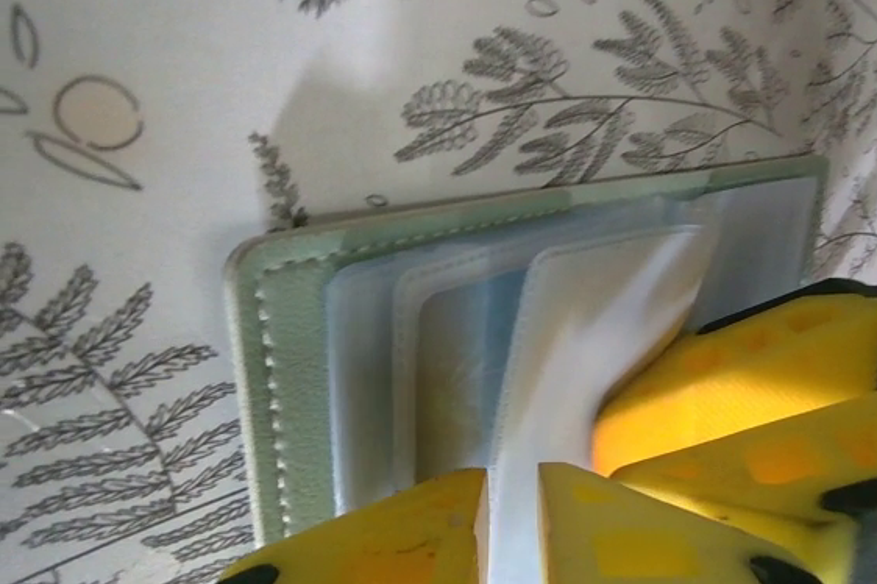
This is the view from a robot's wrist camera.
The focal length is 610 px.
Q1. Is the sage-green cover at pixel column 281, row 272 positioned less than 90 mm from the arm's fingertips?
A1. Yes.

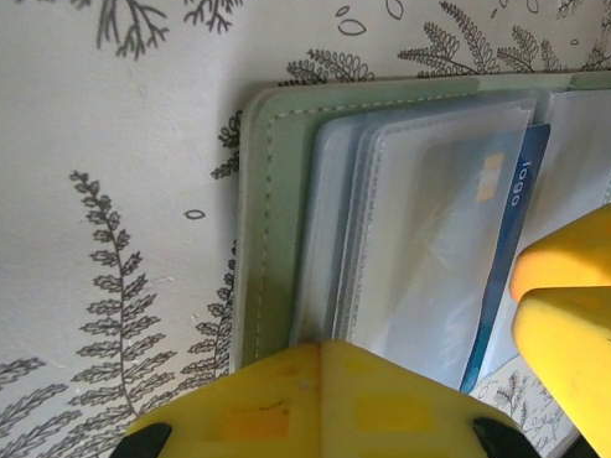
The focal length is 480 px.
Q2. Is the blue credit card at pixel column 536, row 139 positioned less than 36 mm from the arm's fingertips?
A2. No.

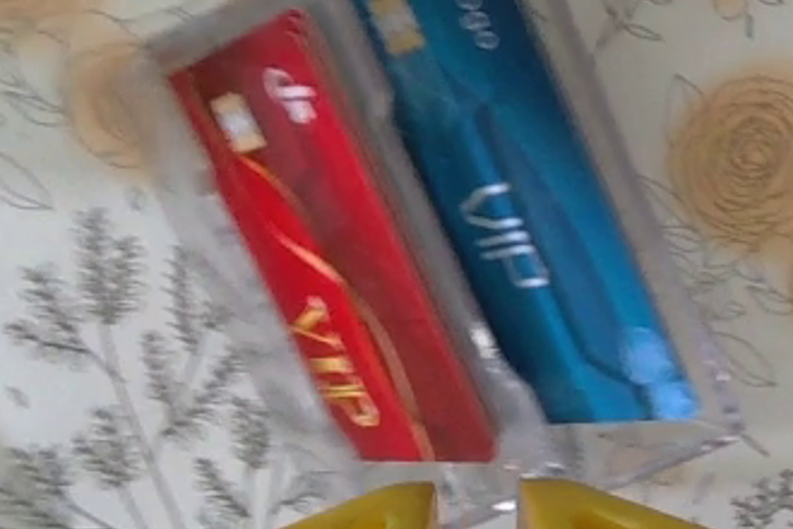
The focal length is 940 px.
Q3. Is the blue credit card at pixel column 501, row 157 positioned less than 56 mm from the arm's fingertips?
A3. No.

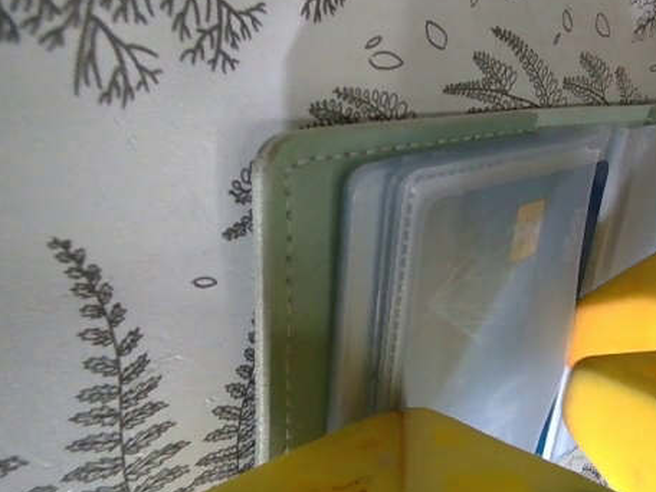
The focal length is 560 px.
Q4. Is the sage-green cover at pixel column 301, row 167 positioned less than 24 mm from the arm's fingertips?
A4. No.

